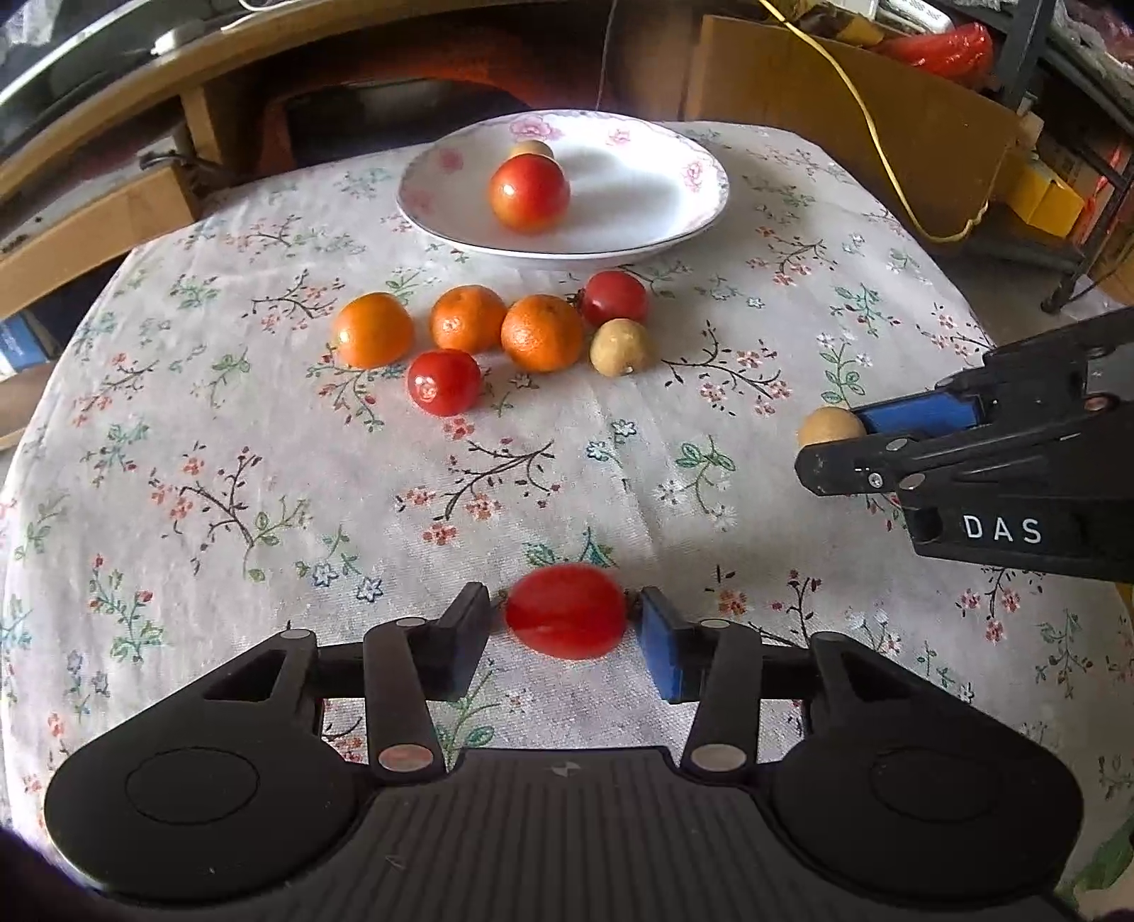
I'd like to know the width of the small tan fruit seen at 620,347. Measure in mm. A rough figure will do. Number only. 25
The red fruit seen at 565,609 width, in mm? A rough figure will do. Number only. 33
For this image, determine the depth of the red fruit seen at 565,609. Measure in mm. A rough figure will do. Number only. 136
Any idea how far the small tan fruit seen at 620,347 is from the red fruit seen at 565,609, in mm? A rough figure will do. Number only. 109
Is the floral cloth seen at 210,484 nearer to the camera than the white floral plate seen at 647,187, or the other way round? floral cloth
